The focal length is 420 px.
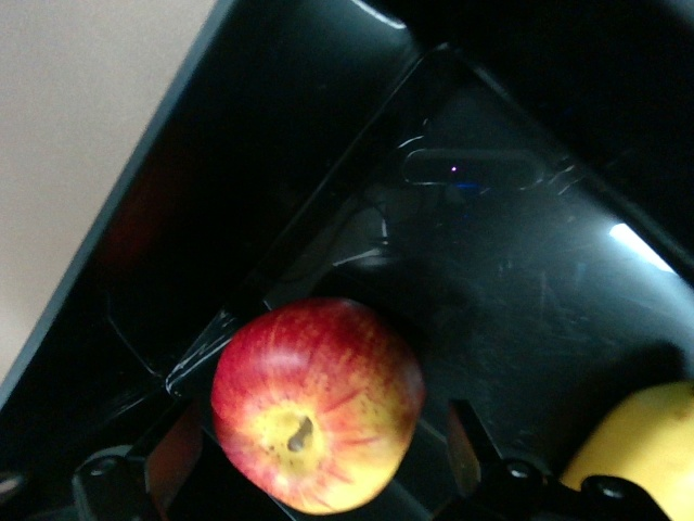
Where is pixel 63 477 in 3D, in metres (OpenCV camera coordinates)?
(-0.118, 0.087, 0.171)

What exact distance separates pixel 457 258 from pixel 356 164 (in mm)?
57

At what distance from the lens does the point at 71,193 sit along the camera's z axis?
0.741ft

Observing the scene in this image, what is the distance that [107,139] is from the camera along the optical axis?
0.694ft

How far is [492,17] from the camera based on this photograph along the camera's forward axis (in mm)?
115

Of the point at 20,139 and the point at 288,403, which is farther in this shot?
the point at 20,139

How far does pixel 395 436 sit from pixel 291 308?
2.11 inches

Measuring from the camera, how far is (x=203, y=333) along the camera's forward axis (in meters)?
0.214

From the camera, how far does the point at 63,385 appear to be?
13.6cm

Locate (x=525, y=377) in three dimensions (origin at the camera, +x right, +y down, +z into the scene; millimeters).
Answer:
(73, 47, 174)

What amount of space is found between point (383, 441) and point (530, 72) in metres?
0.118

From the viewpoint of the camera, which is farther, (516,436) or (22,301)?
(22,301)

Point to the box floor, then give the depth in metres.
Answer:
(487, 271), 0.170 metres

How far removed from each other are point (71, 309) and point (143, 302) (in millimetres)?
31

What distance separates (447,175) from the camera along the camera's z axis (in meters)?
0.166

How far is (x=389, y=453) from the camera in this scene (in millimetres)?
127

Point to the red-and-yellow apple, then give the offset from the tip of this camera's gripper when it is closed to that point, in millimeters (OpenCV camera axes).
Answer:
(313, 402), offset (-1, -22, -39)

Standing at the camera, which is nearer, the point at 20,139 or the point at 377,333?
the point at 377,333

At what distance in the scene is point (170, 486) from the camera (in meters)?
0.126
